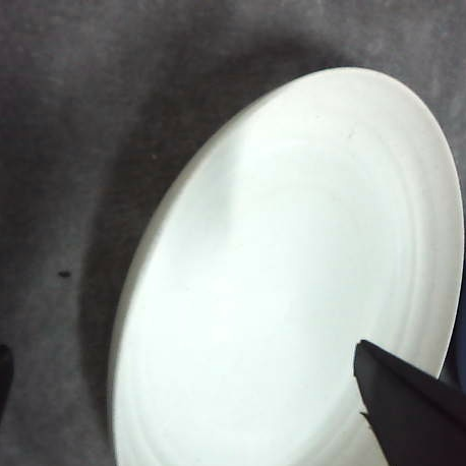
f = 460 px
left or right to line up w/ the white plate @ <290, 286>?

right

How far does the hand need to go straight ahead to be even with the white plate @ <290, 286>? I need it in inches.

Roughly 3.2 in ahead of the tips.

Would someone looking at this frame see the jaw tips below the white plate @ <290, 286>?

Yes.

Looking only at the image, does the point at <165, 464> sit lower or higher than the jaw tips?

In the image, the point at <165, 464> appears lower than the jaw tips.

